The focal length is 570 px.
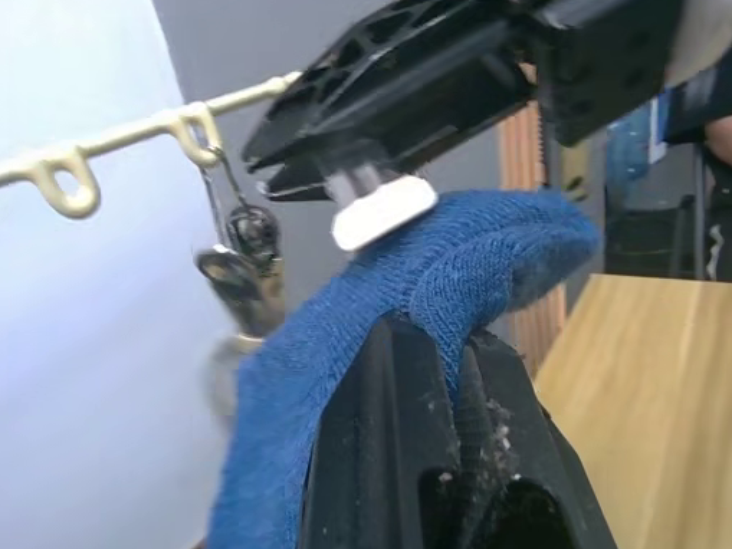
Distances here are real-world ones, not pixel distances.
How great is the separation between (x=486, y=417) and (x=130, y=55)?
36.96 inches

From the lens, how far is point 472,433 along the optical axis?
2.67 inches

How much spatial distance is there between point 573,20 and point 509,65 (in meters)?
0.01

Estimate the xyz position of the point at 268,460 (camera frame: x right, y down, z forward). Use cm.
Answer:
(-1.8, 3.3, 10.1)

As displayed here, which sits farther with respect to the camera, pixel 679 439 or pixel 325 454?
pixel 679 439

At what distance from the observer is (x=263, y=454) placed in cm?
10.2

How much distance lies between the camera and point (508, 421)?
0.223ft

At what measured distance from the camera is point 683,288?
0.47 metres

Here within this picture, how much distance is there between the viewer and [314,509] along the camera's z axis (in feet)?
0.21

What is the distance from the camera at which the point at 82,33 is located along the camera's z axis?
0.81 m

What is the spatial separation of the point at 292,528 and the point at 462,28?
9.9 cm

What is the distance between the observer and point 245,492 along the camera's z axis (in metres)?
0.10

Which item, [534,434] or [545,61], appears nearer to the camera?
[534,434]

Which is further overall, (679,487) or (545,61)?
(679,487)

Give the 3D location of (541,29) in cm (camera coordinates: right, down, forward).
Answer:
(3.4, -4.8, 11.2)

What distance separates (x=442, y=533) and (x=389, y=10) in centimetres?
11.2

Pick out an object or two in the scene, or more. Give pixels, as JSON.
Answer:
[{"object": "free silver clip", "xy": [245, 286]}]

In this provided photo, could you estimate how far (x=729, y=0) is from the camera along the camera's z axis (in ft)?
0.42
